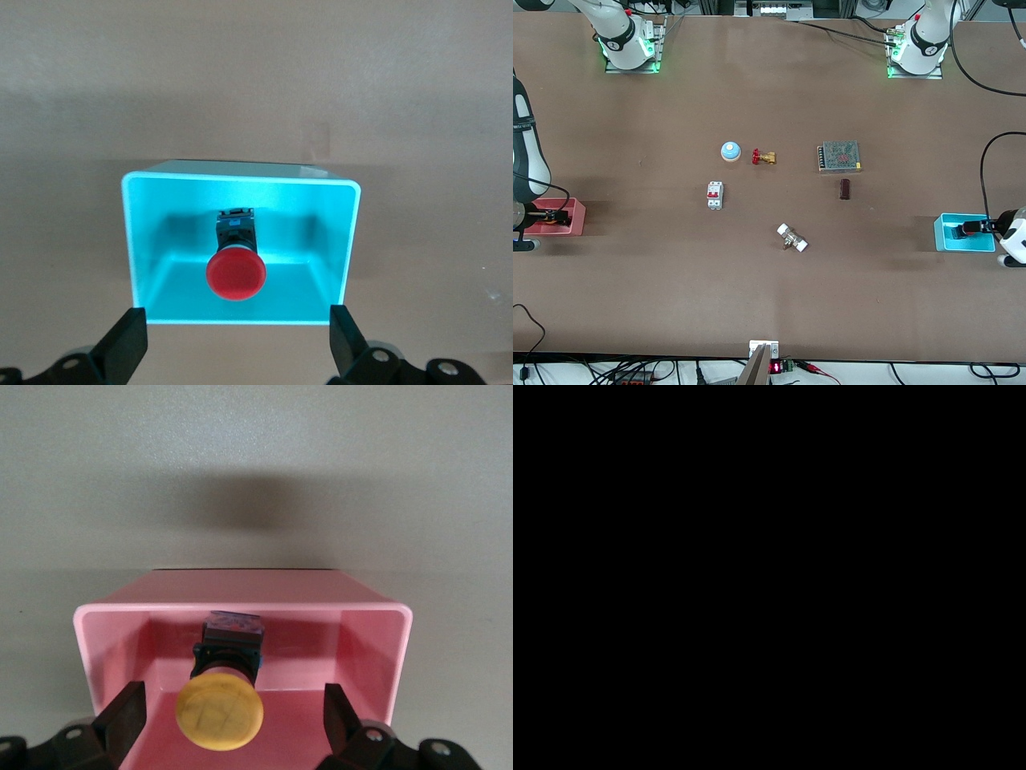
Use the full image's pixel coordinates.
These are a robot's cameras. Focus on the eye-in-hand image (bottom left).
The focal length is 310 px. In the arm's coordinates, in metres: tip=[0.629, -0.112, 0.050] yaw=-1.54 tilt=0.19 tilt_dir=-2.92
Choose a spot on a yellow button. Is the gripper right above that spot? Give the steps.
Yellow button: pixel (220, 709)
Going straight down, the gripper lands at: (237, 691)
Offset right in the picture ≈ -0.007 m
Offset up in the picture ≈ 0.015 m (as if seen from straight overhead; perspective puts the point's pixel below the landing spot)
Picture right, in the arm's axes = (cos(yaw), sin(yaw)) = (cos(-1.54), sin(-1.54)) = (0.031, -1.000)
Picture up, in the arm's axes = (-sin(yaw), cos(yaw)) = (1.000, 0.031)
Move = offset right · picture right + offset up · picture up = -0.007 · (0.031, -1.000) + 0.015 · (1.000, 0.031) = (0.015, 0.007) m
New position = tip + move = (0.629, -0.112) + (0.015, 0.007) = (0.644, -0.105) m
Length of the move = √(0.015² + 0.007²) = 0.017 m
Lined up (within 0.02 m)? 0.017 < 0.02, so yes
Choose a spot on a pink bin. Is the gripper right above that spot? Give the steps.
Pink bin: pixel (240, 597)
Going straight down, the gripper lands at: (237, 691)
Offset right in the picture ≈ 0.003 m
Offset up in the picture ≈ 0.056 m
Picture right, in the arm's axes = (cos(yaw), sin(yaw)) = (cos(-1.54), sin(-1.54)) = (0.031, -1.000)
Picture up, in the arm's axes = (-sin(yaw), cos(yaw)) = (1.000, 0.031)
Move = offset right · picture right + offset up · picture up = 0.003 · (0.031, -1.000) + 0.056 · (1.000, 0.031) = (0.056, -0.001) m
New position = tip + move = (0.629, -0.112) + (0.056, -0.001) = (0.685, -0.113) m
Length of the move = √(0.056² + (-0.001)²) = 0.056 m
Lined up (within 0.02 m)? 0.056 ≥ 0.02, so no
